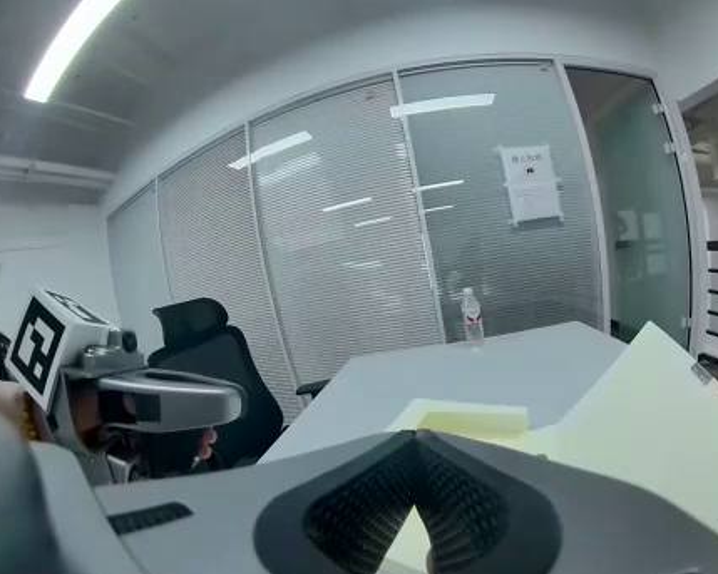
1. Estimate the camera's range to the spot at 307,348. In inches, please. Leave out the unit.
67.1
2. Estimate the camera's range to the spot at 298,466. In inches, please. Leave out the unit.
2.9
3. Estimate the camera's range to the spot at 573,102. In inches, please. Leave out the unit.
41.1
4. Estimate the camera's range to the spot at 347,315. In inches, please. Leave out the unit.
62.8
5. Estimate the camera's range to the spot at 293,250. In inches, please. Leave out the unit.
65.3
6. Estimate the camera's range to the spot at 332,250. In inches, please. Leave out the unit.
62.4
